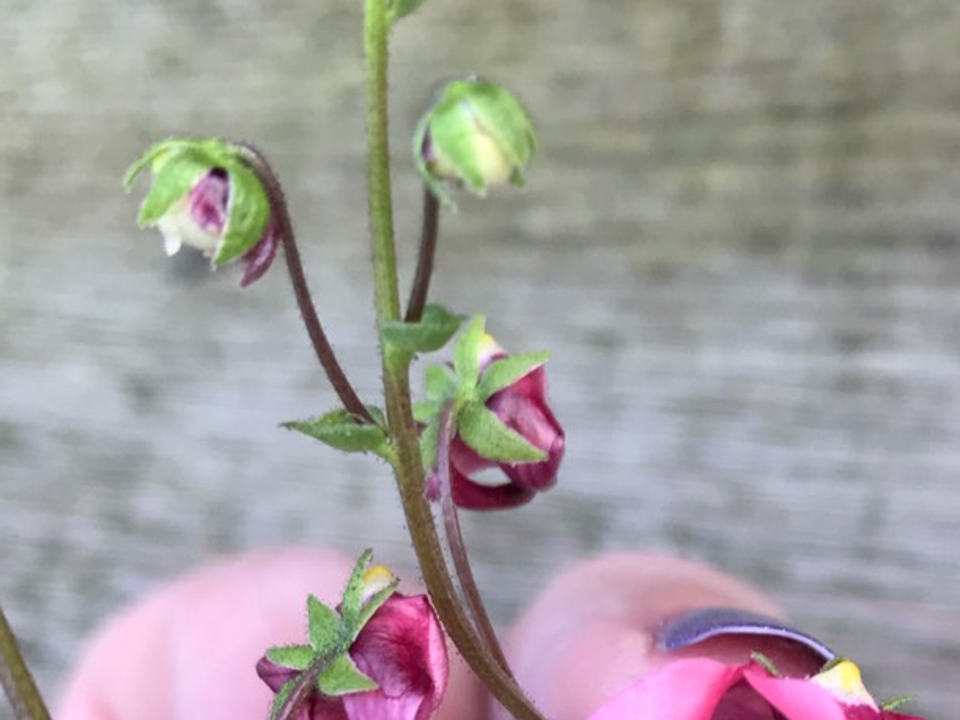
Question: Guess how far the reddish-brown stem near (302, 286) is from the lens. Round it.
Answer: 10 cm

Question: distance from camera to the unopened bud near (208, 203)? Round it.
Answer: 10 cm

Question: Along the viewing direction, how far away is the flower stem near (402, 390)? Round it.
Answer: 10 cm

